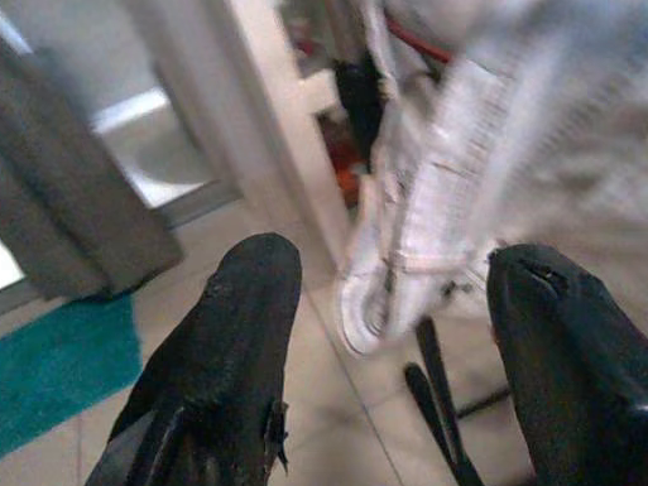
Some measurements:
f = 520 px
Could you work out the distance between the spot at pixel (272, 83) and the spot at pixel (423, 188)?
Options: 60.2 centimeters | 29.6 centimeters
60.2 centimeters
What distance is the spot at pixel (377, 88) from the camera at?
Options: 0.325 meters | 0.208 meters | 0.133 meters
0.325 meters
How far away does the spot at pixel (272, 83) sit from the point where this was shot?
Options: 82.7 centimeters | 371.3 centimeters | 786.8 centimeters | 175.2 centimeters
82.7 centimeters
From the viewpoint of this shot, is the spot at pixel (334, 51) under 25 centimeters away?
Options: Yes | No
No
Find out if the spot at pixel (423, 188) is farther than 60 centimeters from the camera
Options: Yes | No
No
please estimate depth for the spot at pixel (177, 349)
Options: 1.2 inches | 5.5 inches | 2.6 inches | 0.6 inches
2.6 inches
